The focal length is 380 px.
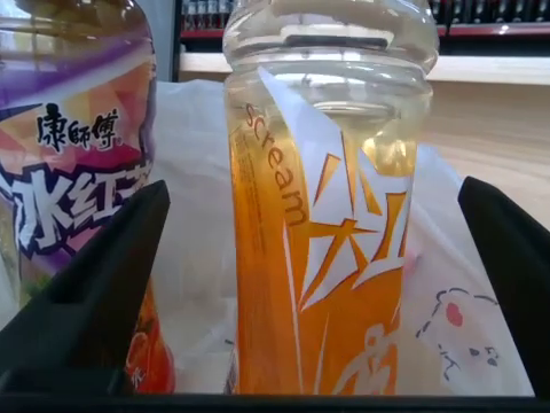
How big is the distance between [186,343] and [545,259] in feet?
0.651

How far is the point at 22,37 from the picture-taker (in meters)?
0.106

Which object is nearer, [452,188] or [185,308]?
[452,188]

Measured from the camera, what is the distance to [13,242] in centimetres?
12.8

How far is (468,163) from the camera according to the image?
394mm

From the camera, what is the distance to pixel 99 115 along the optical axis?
117 mm

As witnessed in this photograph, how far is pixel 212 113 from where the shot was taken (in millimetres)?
232

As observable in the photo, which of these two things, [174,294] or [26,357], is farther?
[174,294]

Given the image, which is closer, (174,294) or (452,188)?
(452,188)

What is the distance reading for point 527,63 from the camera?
10.17 inches

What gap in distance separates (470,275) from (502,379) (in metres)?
0.047

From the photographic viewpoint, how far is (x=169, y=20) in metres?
0.393

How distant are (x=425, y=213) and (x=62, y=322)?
0.178 m

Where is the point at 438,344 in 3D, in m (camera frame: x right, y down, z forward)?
(0.079, 0.067, 0.176)

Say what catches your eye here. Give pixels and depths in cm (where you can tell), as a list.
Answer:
- tea bottle [61,182]: 11.7 cm
- orange bottle [324,218]

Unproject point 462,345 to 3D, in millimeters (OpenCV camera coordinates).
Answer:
(84, 62, 162)

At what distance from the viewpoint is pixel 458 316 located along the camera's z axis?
0.171m

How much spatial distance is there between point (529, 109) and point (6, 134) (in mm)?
414
